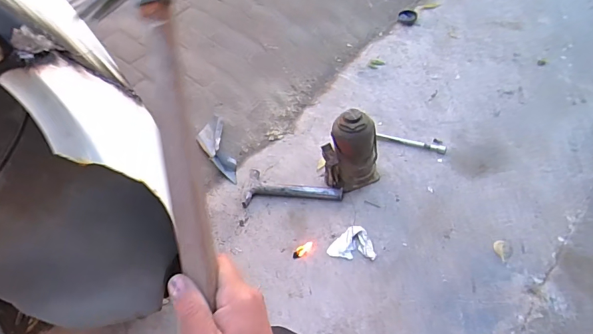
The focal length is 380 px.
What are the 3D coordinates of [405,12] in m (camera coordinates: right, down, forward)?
(0.455, -0.646, 1.602)

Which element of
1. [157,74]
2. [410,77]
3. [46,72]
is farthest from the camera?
[410,77]

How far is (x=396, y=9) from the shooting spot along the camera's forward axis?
1.624 metres

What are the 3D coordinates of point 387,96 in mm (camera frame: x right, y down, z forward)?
(316, -245, 1324)

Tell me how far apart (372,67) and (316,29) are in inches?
12.15

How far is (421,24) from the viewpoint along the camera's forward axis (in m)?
1.556

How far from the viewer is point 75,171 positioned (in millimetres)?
580

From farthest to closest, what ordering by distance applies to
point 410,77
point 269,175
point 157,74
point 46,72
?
point 410,77, point 269,175, point 46,72, point 157,74

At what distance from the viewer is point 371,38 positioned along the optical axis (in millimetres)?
1539

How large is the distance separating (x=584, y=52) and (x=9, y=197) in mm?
1687

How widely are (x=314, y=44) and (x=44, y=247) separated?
1.203 meters

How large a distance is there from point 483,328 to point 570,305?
195 millimetres

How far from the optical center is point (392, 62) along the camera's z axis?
1.435 meters

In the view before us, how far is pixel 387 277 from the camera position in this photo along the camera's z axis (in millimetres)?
899

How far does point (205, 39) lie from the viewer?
4.873ft

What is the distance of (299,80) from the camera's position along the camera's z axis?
4.640 feet

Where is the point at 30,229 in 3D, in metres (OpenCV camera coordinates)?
(-0.394, 0.092, 0.569)

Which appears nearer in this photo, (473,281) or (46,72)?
(46,72)

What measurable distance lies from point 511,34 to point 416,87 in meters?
0.457

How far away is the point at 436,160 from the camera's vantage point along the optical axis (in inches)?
44.35

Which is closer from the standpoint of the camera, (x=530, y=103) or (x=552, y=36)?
(x=530, y=103)

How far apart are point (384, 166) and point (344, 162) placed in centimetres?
17.2

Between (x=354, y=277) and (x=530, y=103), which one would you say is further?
(x=530, y=103)
